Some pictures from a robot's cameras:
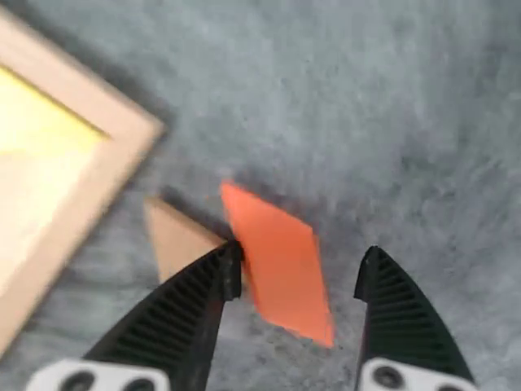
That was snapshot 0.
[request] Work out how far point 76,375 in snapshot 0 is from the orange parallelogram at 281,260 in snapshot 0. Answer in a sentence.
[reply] The Euclidean distance from point 76,375 in snapshot 0 to the orange parallelogram at 281,260 in snapshot 0 measures 7.2cm.
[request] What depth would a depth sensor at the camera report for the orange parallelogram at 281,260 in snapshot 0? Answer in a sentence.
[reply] The range from the camera to the orange parallelogram at 281,260 in snapshot 0 is 12.8cm.
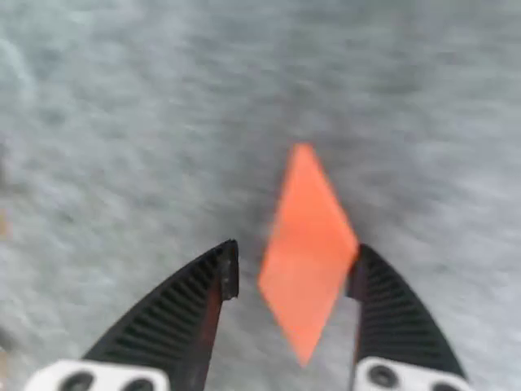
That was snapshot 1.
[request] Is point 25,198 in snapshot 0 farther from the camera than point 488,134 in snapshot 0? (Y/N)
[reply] N
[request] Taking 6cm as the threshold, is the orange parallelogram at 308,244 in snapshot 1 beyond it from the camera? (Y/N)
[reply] Y
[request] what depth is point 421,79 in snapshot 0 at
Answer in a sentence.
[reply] The z-distance from the camera to point 421,79 in snapshot 0 is 12.8cm.
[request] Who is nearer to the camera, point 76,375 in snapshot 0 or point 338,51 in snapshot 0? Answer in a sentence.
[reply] From the camera's viewpoint, the closer of point 76,375 in snapshot 0 and point 338,51 in snapshot 0 is point 76,375 in snapshot 0.
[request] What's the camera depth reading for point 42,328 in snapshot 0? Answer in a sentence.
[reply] Looking through the camera, point 42,328 in snapshot 0 is about 14.0cm away.
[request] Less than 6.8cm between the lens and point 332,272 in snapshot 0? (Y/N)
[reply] N
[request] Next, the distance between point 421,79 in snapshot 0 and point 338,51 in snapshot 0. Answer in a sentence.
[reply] The direct distance between point 421,79 in snapshot 0 and point 338,51 in snapshot 0 works out to 3.2cm.
